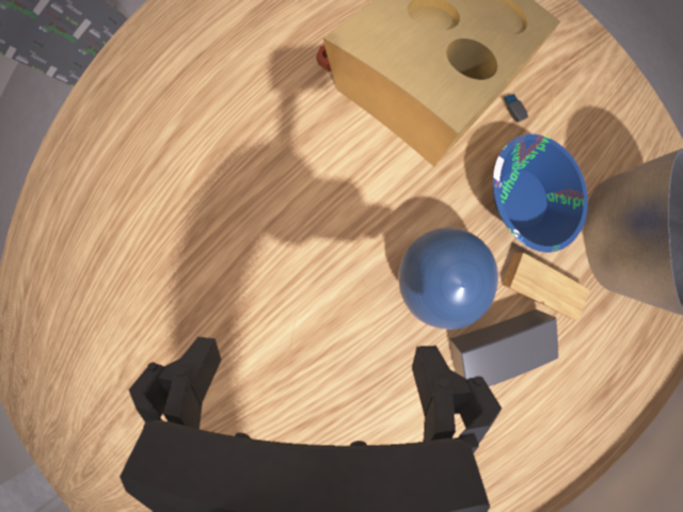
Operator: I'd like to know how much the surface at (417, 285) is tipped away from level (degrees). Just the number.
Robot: 48
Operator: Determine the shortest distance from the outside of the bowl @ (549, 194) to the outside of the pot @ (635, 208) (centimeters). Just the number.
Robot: 3.1
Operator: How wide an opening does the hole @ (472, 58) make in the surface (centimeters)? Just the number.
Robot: 3.8
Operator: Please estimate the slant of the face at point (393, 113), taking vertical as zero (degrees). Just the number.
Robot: 0
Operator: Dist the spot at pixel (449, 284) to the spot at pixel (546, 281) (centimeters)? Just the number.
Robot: 12.2
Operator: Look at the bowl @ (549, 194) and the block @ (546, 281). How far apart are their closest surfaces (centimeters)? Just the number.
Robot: 1.2
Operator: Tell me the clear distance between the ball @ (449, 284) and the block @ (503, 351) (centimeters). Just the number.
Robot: 2.3
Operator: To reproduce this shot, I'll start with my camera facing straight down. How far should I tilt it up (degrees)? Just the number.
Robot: 7
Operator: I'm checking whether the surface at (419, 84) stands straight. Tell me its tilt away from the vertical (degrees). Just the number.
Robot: 90
